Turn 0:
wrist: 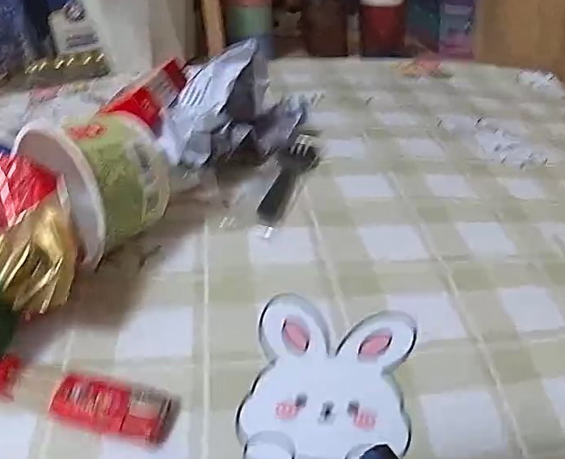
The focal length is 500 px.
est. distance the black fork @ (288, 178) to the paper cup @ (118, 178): 13 cm.
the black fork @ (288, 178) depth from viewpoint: 34 cm.
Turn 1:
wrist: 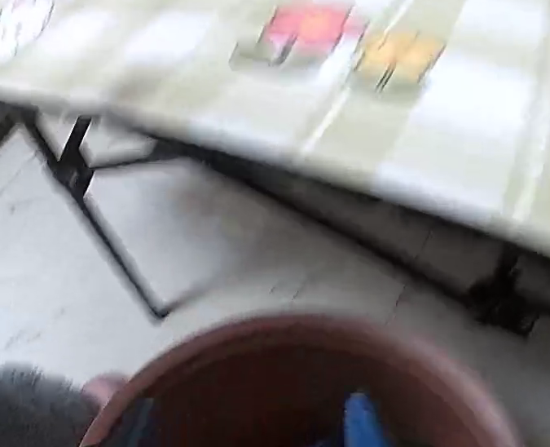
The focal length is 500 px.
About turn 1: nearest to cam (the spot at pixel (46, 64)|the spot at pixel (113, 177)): The spot at pixel (46, 64).
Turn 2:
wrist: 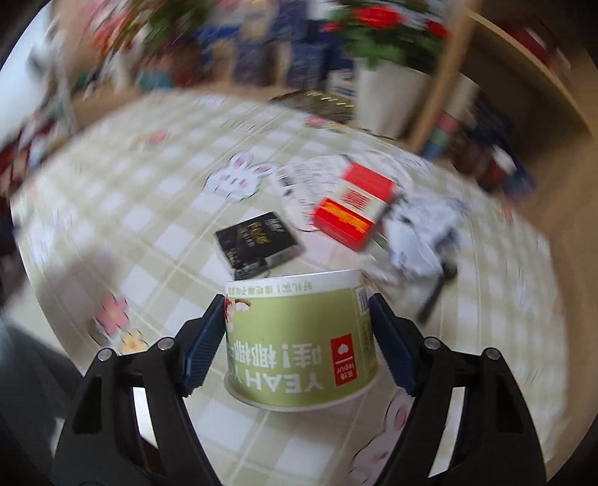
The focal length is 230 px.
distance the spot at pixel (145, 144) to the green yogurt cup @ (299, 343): 41 cm.
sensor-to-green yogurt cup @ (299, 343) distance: 8 cm.
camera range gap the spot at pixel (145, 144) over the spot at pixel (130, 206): 8 cm.
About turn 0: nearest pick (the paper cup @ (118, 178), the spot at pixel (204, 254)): The paper cup @ (118, 178).
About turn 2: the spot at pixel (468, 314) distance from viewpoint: 20 cm.
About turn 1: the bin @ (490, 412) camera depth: 24 cm.
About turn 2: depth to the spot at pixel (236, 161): 30 cm.
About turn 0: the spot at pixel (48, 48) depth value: 80 cm.
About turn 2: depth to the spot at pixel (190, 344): 7 cm.
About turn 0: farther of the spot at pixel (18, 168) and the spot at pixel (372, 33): The spot at pixel (372, 33).
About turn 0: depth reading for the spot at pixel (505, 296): 25 cm.
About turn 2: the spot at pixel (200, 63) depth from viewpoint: 59 cm.
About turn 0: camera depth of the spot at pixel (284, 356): 21 cm.
